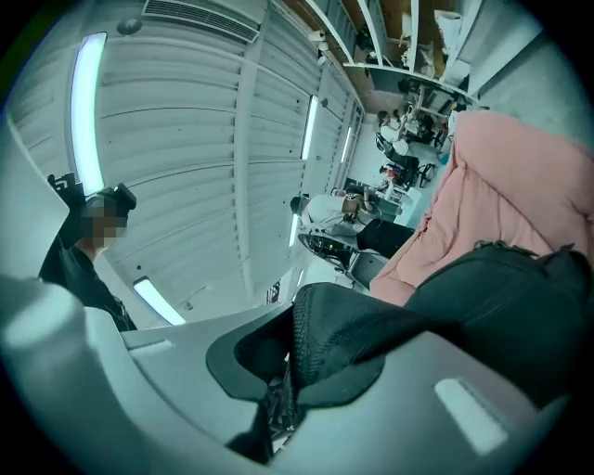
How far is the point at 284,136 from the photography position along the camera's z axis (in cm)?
244.4

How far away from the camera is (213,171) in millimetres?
1680

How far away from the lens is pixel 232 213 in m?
2.31

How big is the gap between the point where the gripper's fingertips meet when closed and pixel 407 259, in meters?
0.47

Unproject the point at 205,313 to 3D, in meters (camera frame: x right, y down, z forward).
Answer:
(-2.094, 1.760, 2.586)

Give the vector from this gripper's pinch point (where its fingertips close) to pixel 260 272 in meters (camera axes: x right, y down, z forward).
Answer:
(-1.111, 1.036, 3.843)

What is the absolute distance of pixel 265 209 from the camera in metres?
3.02

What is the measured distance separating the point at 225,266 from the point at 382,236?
284.7 centimetres

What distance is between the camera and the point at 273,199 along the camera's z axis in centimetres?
309.9

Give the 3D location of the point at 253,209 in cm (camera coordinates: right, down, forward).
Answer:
(-89.8, -51.8, 271.8)

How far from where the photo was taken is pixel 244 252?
2.83 meters

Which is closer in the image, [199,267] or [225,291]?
[199,267]

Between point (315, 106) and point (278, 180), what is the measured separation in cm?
168.2

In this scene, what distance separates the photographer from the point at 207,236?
6.738 ft

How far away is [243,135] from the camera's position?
5.270 ft

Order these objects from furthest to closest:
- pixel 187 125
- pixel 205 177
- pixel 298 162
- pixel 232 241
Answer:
pixel 298 162 > pixel 232 241 > pixel 205 177 > pixel 187 125

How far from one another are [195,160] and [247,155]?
72.1cm

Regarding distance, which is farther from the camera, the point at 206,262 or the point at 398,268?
the point at 206,262

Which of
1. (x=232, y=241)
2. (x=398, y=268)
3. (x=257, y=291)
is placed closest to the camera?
(x=398, y=268)

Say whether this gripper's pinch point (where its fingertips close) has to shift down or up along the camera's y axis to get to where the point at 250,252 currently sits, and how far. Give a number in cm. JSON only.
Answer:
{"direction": "down", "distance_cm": 32.8}

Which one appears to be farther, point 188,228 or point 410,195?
point 188,228

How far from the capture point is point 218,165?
1696 millimetres

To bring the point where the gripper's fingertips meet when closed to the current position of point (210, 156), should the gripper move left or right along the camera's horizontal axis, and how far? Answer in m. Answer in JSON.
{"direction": "left", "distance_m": 1.158}

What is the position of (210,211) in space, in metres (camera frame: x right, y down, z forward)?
(-1.347, -0.351, 1.924)

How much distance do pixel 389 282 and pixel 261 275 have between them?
4.01m

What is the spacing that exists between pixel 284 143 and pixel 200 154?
1.70 metres

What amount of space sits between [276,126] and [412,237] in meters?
2.76
